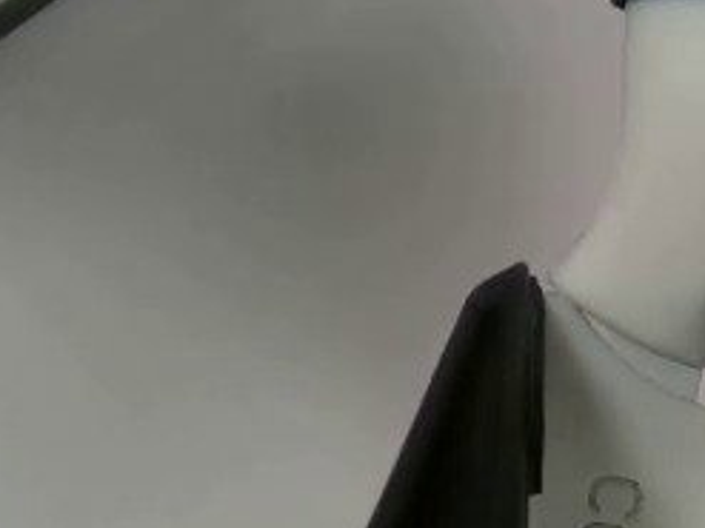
- nearer the camera, the utensil at 686,181 or point 224,124: The utensil at 686,181.
- measured distance the utensil at 686,181 to point 272,47: 10 inches.
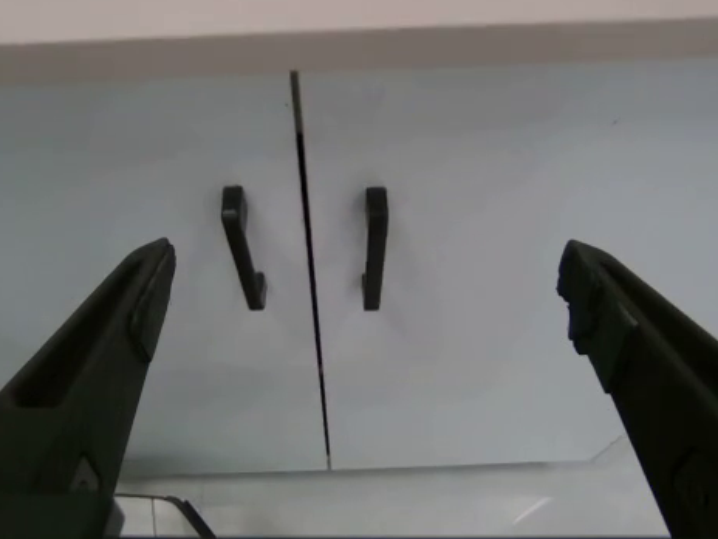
- nearer the camera, point 302,437 or the cupboard doors at 492,299: The cupboard doors at 492,299.
- measured distance point 302,437 to the cupboard doors at 492,299: 12 inches.
